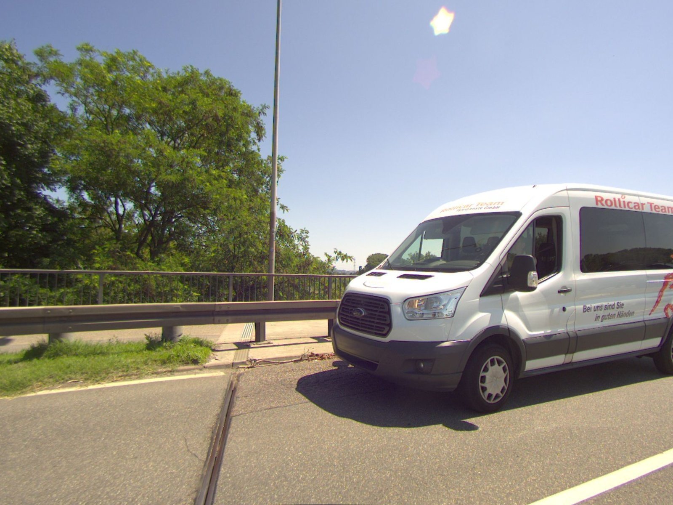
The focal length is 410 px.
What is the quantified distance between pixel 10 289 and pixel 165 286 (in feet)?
10.7

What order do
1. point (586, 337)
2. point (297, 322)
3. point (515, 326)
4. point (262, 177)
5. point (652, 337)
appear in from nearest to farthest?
point (515, 326) < point (586, 337) < point (652, 337) < point (297, 322) < point (262, 177)

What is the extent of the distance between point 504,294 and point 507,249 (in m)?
0.52

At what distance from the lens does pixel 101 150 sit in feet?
32.2

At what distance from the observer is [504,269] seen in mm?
4368

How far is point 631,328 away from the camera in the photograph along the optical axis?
209 inches

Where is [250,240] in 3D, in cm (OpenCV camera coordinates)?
(-212, -28, 1009)

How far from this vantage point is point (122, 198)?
13.4m

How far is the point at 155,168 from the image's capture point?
10.9 meters

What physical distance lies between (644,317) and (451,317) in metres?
3.27

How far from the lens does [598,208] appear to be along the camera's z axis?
518 cm

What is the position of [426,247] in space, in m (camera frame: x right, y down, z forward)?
(1.31, -0.07, 6.06)

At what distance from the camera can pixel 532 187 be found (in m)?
5.77

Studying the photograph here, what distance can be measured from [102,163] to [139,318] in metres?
8.05

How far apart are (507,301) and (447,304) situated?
1.92 feet

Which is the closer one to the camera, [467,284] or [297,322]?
[467,284]

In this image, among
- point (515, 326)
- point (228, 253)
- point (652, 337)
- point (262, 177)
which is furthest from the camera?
point (262, 177)

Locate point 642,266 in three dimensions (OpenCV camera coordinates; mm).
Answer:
(4023, 176, 5553)

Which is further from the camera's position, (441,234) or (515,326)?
(441,234)

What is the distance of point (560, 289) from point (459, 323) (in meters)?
1.42

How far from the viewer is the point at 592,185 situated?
524 centimetres

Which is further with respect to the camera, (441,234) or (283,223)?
(283,223)

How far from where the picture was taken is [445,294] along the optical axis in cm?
440
